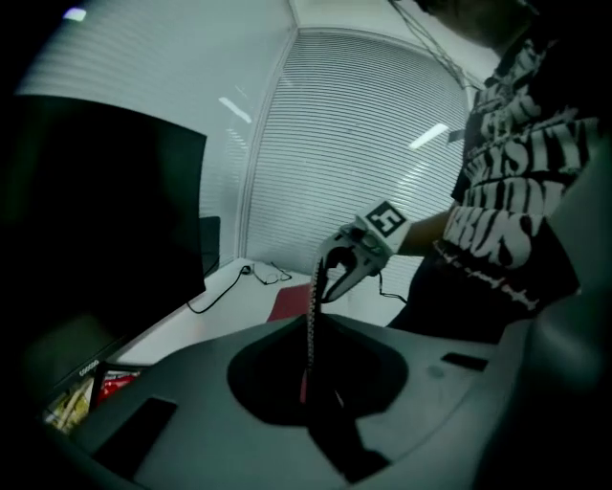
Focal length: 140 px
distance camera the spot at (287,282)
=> About 62.4 cm
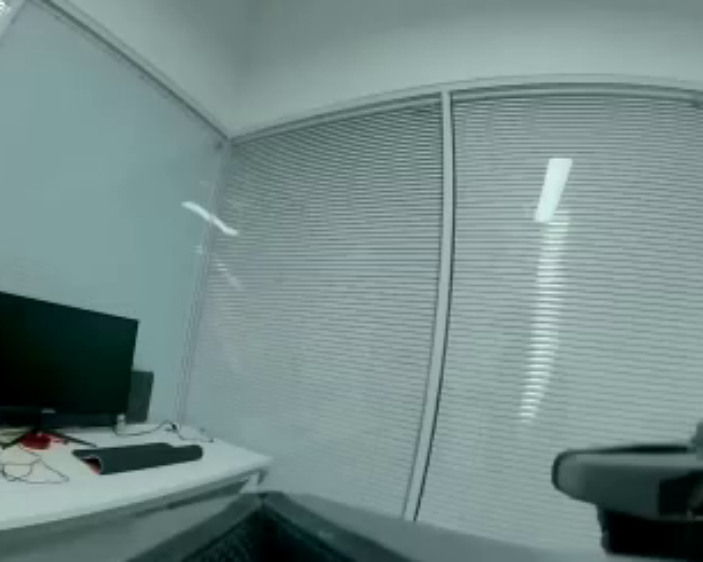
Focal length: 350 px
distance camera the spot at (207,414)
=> About 146.8 cm
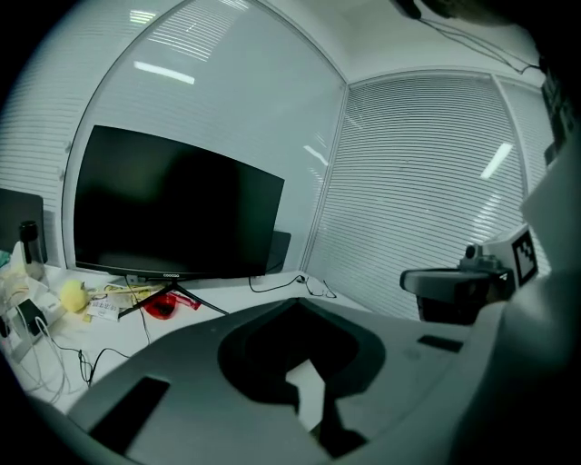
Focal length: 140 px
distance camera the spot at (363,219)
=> About 71.0 cm
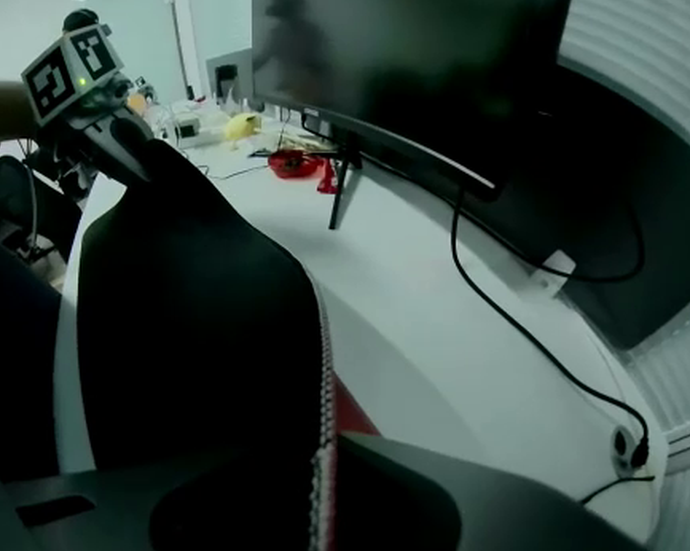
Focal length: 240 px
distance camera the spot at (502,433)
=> About 16.1 cm
